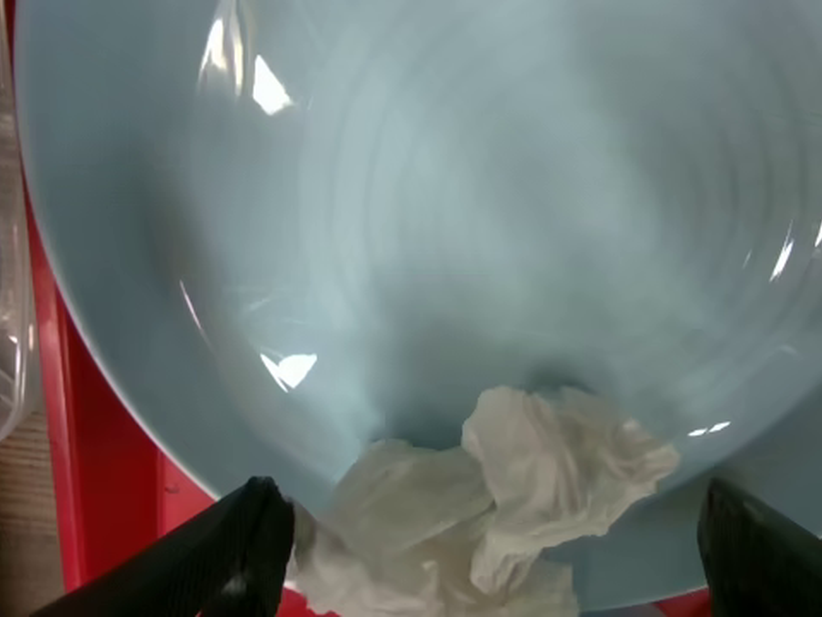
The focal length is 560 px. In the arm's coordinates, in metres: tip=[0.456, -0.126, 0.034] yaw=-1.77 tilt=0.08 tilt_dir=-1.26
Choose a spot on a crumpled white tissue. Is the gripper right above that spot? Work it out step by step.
Crumpled white tissue: at (504, 489)
Where the gripper would land: (486, 456)
Offset right in the picture ≈ 0.003 m
Offset up in the picture ≈ -0.004 m
Picture right, in the arm's axes = (cos(yaw), sin(yaw)) = (cos(-1.77), sin(-1.77)) = (-0.198, -0.980)
Picture up, in the arm's axes = (-sin(yaw), cos(yaw)) = (0.980, -0.198)
Move = offset right × picture right + offset up × picture up = 0.003 × (-0.198, -0.980) + (-0.004) × (0.980, -0.198) = (-0.005, -0.002) m
Target = tip + move = (0.456, -0.126) + (-0.005, -0.002) = (0.451, -0.128) m
Distance to move = √((-0.005)² + (-0.002)²) = 0.005 m
Lined up (within 0.02 m)? 0.005 < 0.02, so yes
